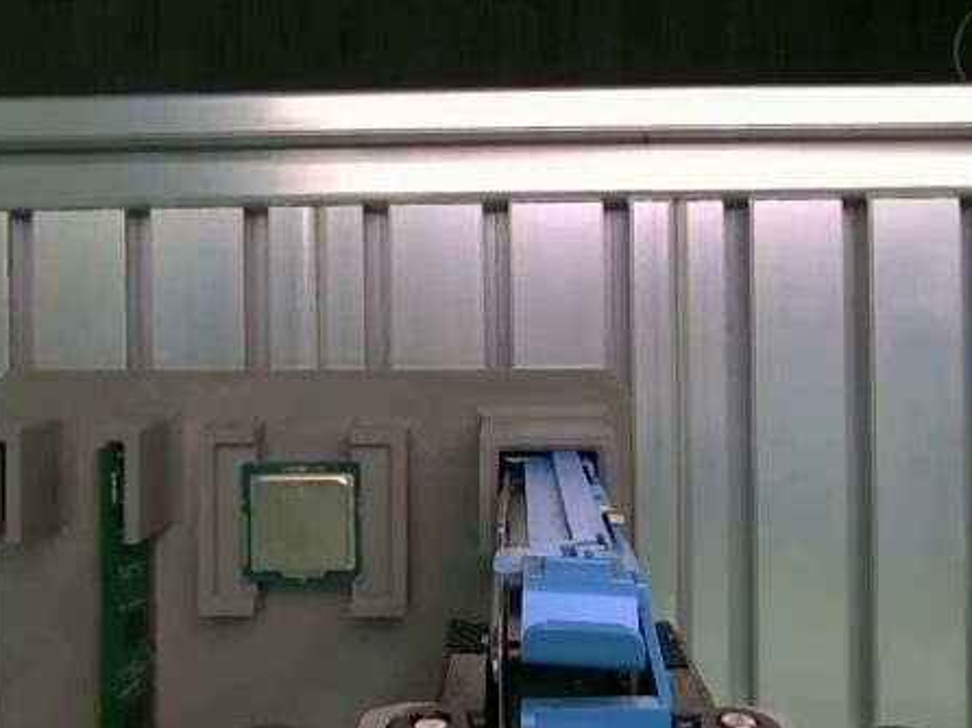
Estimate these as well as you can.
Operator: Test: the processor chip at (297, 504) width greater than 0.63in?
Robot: yes
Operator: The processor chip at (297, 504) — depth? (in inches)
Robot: That's 10.4in.
